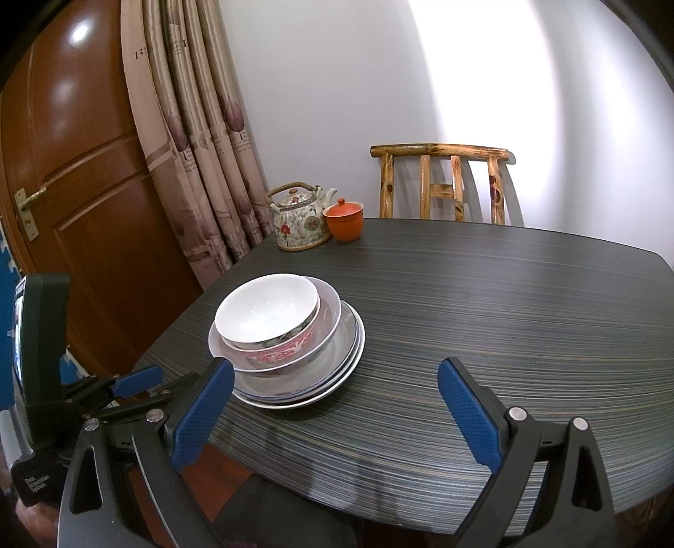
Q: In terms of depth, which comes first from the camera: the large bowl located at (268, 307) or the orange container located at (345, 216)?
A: Pretty sure it's the large bowl.
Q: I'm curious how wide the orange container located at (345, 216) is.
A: Just about 77 mm.
